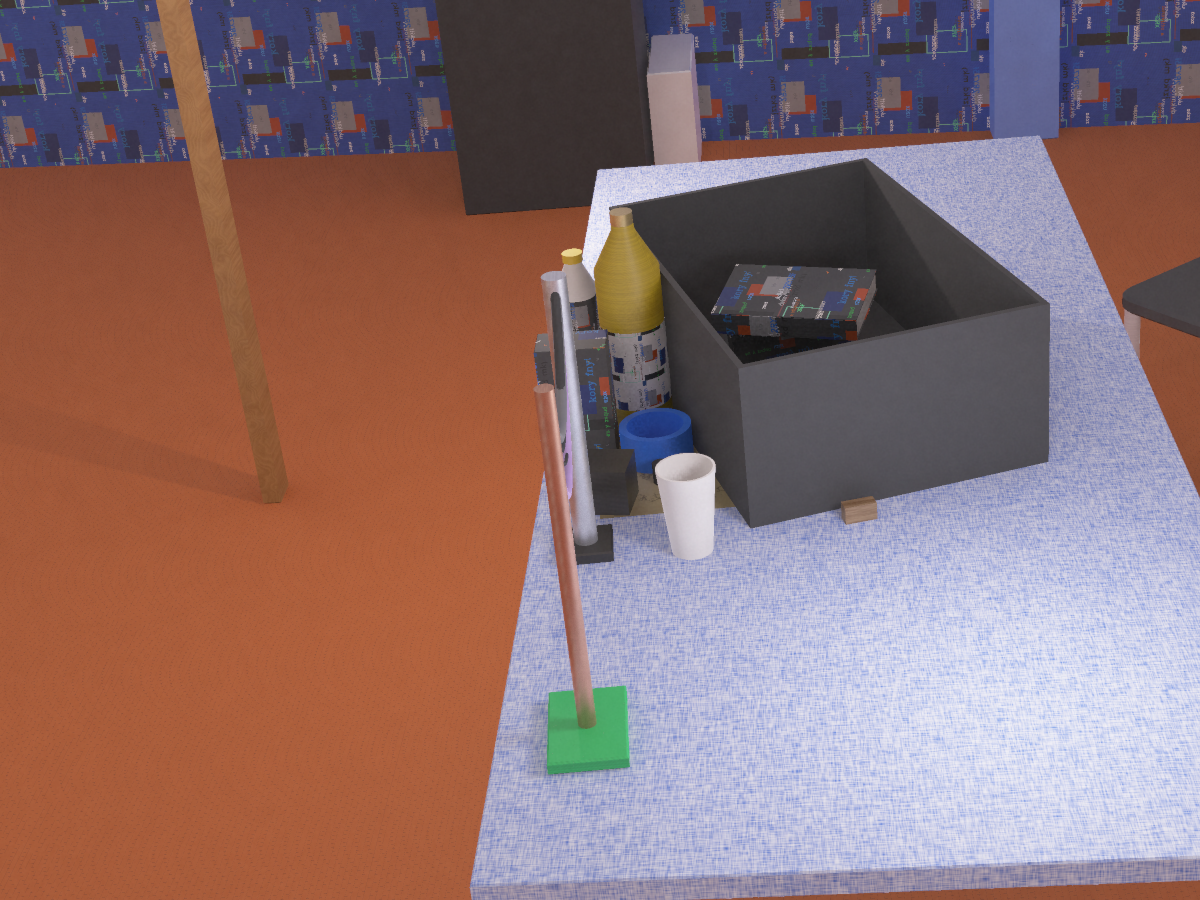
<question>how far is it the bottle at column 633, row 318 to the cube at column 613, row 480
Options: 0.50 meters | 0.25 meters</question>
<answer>0.25 meters</answer>
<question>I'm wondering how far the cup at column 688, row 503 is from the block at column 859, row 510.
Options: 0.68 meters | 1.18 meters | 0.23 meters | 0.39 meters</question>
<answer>0.23 meters</answer>
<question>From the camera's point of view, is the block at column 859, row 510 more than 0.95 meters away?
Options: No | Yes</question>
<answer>Yes</answer>
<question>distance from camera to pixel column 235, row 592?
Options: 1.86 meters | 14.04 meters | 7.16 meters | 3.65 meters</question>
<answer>3.65 meters</answer>
